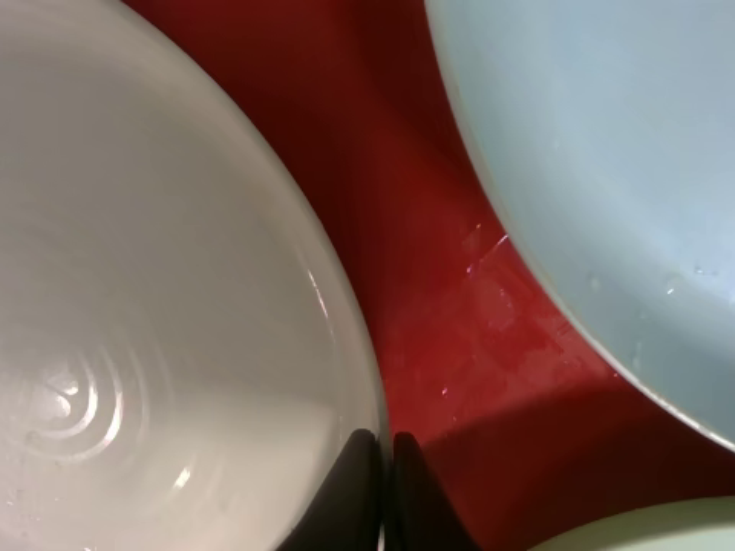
The up/down move of the end effector in its own frame that lines it up with the red tray seen at (463, 291) is 2.6 cm up.
The up/down move of the end effector in its own frame that lines it up with the blue plate seen at (662, 199) is 4.8 cm up.
The forward distance from the fingertips along the gripper's pointing direction to the red tray seen at (463, 291) is 1.8 cm.
Measured along the approach axis, the fingertips are short of the blue plate seen at (662, 199) by 0.8 cm.
